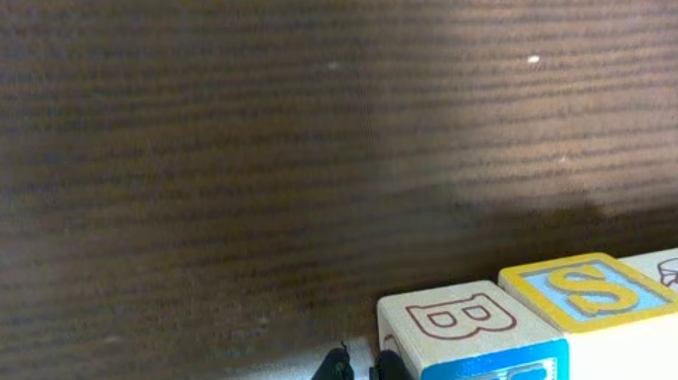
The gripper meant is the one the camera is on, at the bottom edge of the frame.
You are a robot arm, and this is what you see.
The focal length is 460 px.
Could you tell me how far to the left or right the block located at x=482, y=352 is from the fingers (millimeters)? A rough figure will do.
23 millimetres to the right, approximately.
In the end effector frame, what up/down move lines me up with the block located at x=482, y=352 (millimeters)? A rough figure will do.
Target offset 13 millimetres up.
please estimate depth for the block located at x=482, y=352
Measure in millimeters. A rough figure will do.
83 millimetres or so.
